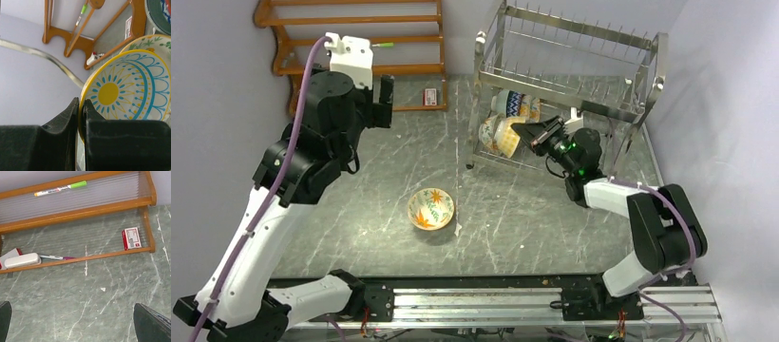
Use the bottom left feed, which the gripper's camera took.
Operator: How far does the camera sit from the small red-white box at pixel (131, 238), in mm? Return JSON.
Robot: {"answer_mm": 648}
Operator: How far does the marker at pixel (59, 189) lie from the point of view of this shot, in mm? Return JSON.
Robot: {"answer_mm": 613}
Operator: What's the 3D distance the marker at pixel (59, 189) to the small red-white box at pixel (131, 238), in mm? Return JSON.
Robot: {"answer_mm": 239}
Operator: How far apart, point to point, are the surface at (126, 277) and the eraser at pixel (21, 260), in mm? Return JSON.
Robot: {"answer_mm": 302}
Operator: How far away from the viewer does the eraser at pixel (21, 260) sit, in mm? Return JSON.
Robot: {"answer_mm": 651}
Operator: Say how far the surface at (50, 335) is from the surface at (53, 338). (Unit: mm) Return JSON.
Robot: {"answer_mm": 11}
Operator: How far back from the lens is the surface at (8, 208), in mm? Return JSON.
Robot: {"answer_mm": 682}
Operator: Give me the range from the camera to the surface at (53, 338). (Unit: mm) Return JSON.
Robot: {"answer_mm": 550}
